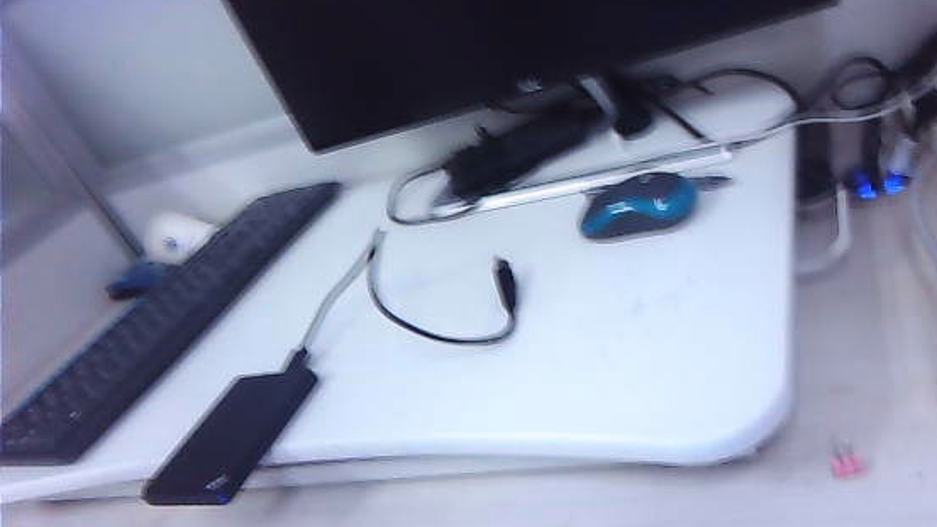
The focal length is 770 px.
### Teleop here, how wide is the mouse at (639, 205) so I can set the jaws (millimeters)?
It measures about 45 mm.

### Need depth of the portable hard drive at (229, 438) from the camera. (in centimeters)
Somewhere near 54.9 cm.

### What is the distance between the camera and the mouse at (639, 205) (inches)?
Roughly 22.7 in from the viewpoint.

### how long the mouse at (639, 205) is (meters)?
It comes to about 0.090 m.

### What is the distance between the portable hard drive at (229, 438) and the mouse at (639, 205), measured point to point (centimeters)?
approx 34.0 cm

